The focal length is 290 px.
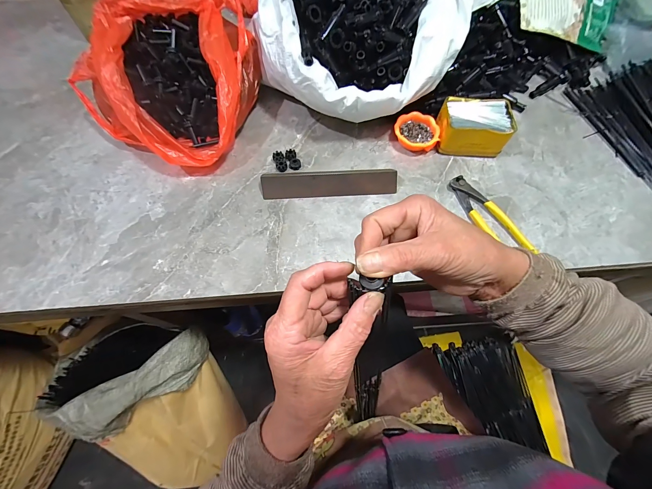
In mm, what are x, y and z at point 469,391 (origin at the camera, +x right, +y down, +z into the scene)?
(497, 511, 996)

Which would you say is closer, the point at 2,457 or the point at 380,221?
the point at 380,221

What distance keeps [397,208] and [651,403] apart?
0.261m

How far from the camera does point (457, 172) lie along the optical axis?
19.68 inches

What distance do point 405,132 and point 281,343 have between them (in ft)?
1.507

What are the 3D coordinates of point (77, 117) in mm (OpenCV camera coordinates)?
(-462, -237, 534)

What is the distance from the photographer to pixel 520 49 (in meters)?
0.592

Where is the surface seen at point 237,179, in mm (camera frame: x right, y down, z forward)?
(-148, -109, 482)

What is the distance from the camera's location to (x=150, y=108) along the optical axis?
46.7 cm

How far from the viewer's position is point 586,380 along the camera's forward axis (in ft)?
0.879

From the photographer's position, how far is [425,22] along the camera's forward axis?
1.487ft

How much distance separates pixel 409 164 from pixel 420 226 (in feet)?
1.011

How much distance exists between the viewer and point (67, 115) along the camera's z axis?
0.533m

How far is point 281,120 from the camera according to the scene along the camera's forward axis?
1.776 ft

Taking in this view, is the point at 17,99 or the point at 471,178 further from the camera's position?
the point at 17,99

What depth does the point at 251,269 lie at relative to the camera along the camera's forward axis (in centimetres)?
41.7

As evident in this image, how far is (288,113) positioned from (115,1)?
0.334 metres

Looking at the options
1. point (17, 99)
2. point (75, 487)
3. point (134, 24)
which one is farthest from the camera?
point (75, 487)

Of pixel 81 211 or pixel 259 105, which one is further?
pixel 259 105

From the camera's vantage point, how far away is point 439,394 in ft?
1.595

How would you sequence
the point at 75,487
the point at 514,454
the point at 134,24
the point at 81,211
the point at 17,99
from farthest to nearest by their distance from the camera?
the point at 75,487 → the point at 17,99 → the point at 134,24 → the point at 81,211 → the point at 514,454

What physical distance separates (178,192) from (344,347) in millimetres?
397

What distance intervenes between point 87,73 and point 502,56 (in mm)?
730
